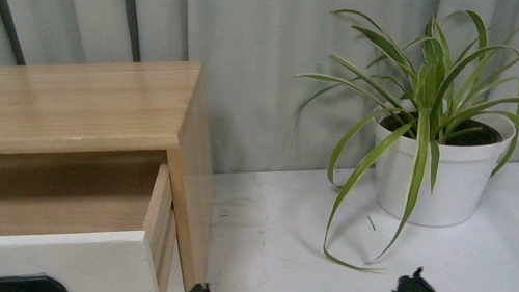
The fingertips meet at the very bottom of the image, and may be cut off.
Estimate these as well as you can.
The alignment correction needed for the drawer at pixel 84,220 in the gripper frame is 156 mm to the left and 135 mm down.
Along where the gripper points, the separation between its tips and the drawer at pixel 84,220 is 231 mm.
